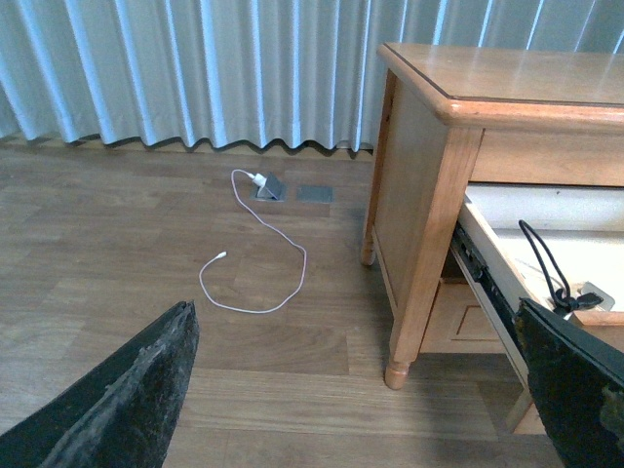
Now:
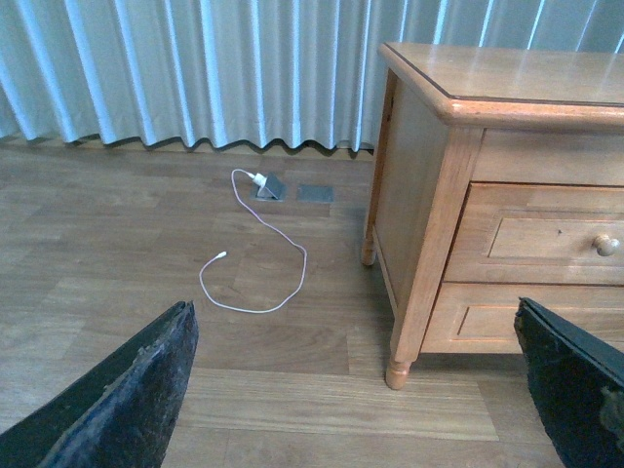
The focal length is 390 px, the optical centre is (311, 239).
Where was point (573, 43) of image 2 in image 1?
[572, 43]
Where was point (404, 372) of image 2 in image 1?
[403, 373]
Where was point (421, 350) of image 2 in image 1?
[420, 350]
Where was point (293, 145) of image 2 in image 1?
[293, 145]
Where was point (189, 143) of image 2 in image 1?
[189, 143]
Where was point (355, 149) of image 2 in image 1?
[355, 149]
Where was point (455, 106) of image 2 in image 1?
[454, 106]
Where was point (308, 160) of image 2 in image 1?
[308, 160]
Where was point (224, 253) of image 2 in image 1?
[224, 253]
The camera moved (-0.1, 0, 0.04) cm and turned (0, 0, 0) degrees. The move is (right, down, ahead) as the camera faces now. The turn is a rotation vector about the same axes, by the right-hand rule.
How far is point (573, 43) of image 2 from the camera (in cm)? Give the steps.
In image 1: (572, 43)
Lens distortion: small
Without the rotation = (572, 43) rotated by (0, 0, 0) degrees = (572, 43)
Shift in x = 572 - 573 = -1 px, too small to triangulate
Depth ≈ 129.8 cm
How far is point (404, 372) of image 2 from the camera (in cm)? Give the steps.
In image 1: (403, 373)
Lens distortion: small
Without the rotation = (403, 373) rotated by (0, 0, 0) degrees = (403, 373)
Shift in x = 403 - 404 = -1 px, too small to triangulate
Depth ≈ 66.0 cm
